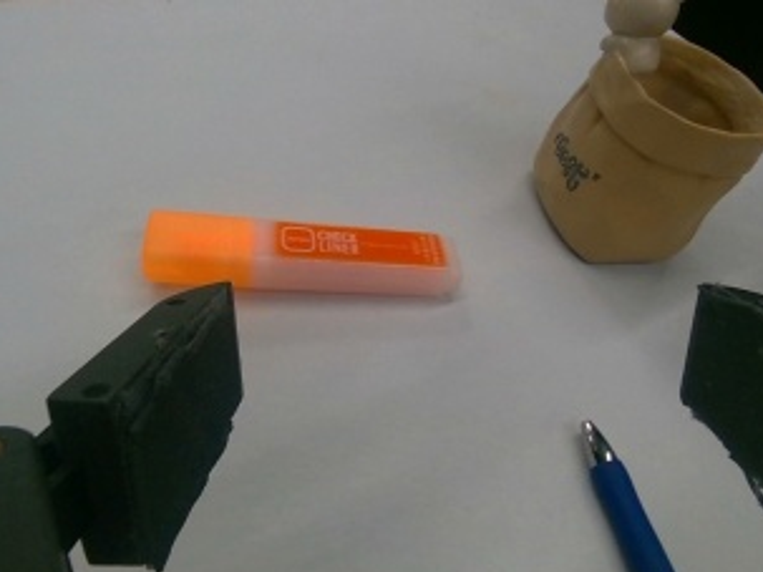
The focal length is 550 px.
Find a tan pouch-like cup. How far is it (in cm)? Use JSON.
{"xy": [658, 134], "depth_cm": 20.2}
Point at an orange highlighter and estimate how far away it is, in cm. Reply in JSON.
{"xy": [265, 255], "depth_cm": 19.1}
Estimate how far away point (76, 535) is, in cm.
6.4
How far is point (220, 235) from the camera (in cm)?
19.2
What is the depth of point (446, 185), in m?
0.27
